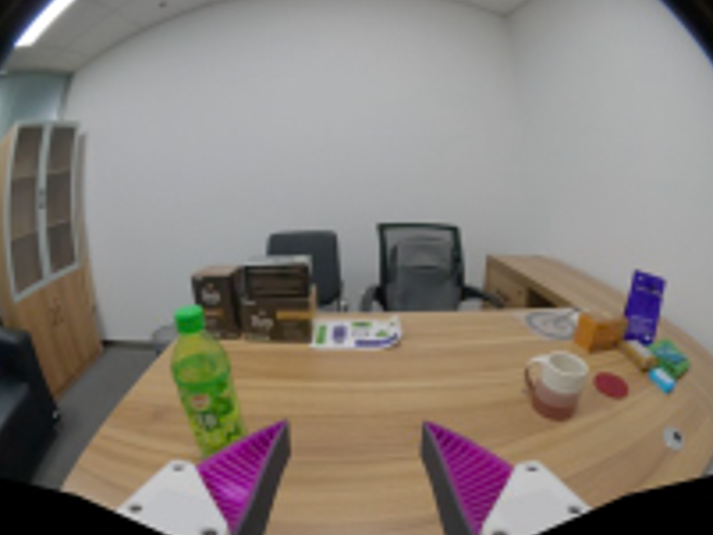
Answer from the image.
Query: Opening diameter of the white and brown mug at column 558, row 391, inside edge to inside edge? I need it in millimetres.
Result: approximately 64 millimeters
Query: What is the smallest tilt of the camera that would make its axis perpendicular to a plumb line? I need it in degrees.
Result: approximately 14°
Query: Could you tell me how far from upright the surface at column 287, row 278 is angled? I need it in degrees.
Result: approximately 5°
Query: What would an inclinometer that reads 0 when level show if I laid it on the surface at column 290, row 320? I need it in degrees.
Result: approximately 88°
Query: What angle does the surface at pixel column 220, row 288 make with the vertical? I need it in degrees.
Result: approximately 3°
